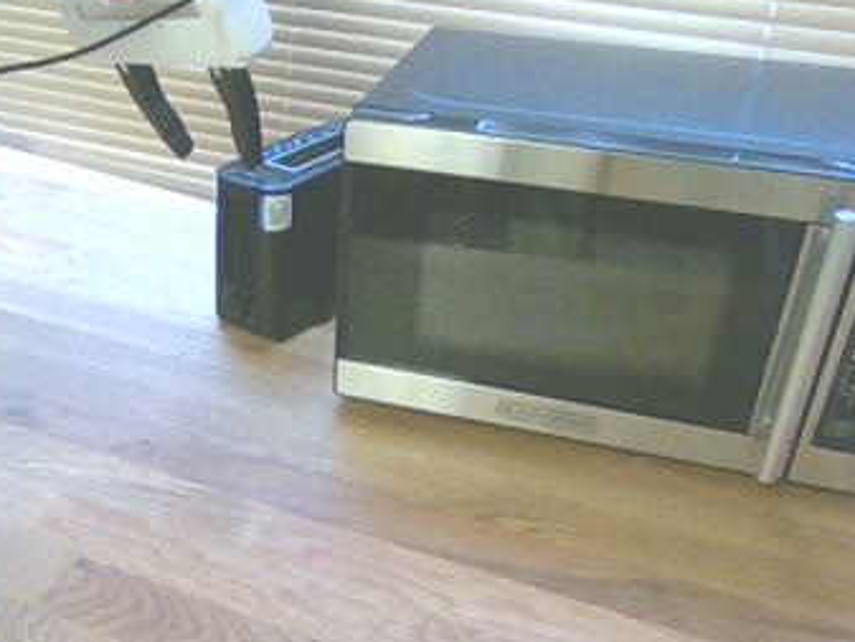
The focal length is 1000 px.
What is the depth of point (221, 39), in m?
0.70
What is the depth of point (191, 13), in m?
0.70
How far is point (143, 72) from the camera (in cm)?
80.5
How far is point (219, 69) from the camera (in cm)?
73.8
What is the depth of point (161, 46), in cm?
75.0
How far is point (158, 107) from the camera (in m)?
0.82
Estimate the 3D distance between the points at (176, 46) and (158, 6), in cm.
3.1
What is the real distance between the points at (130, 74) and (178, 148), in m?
0.07
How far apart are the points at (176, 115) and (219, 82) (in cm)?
10.1
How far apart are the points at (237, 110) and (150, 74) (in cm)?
9.8
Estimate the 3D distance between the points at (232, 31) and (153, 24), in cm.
8.4
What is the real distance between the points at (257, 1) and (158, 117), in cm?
17.5
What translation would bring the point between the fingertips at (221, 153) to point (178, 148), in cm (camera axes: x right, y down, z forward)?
-3.8, -0.7, 1.7
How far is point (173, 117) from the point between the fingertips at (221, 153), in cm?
5.1
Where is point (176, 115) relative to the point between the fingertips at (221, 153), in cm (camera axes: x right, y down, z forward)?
-3.9, -3.3, 0.7
